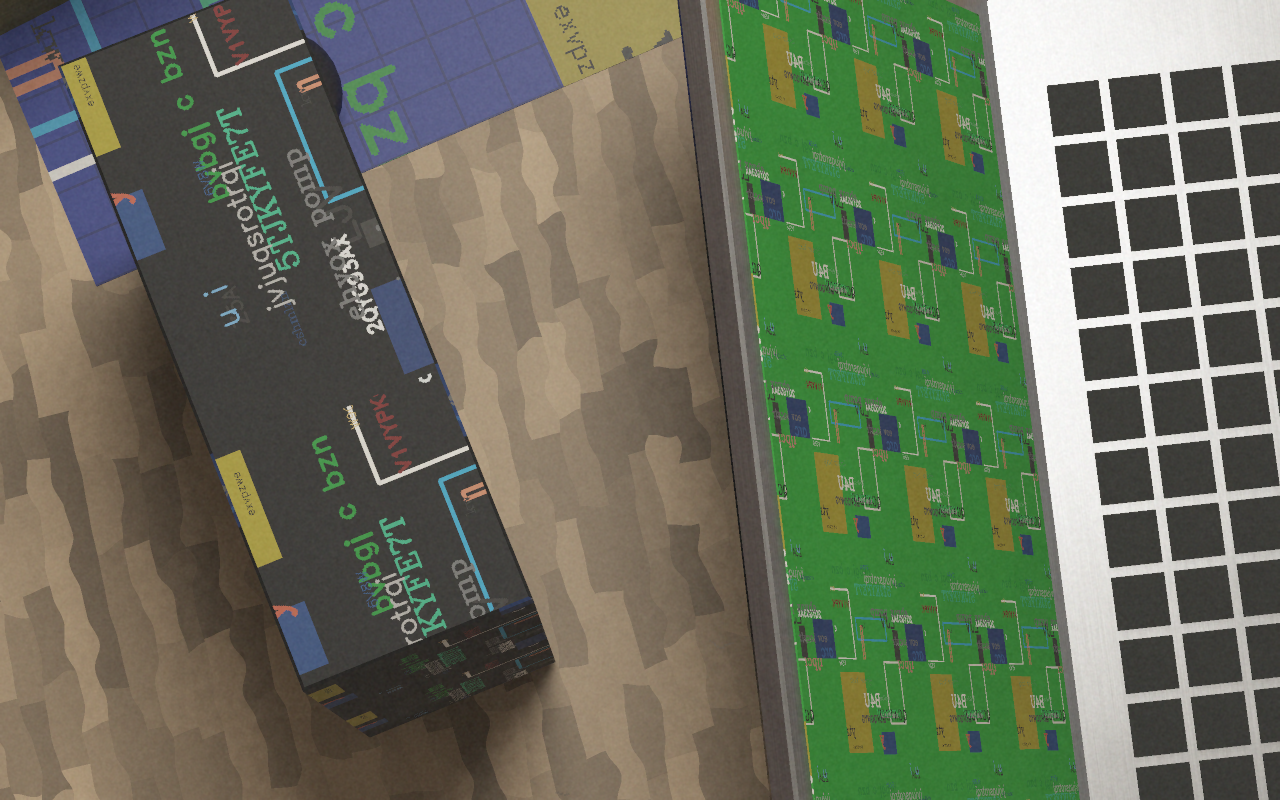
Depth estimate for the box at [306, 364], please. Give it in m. 0.891 meters
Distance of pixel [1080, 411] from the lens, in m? 1.091 meters
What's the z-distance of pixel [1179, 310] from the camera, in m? 1.096 meters
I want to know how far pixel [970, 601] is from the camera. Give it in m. 1.017 meters
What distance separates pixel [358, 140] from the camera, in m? 1.116 meters
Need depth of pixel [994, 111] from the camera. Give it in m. 1.100 meters
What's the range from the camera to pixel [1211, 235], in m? 1.098 meters
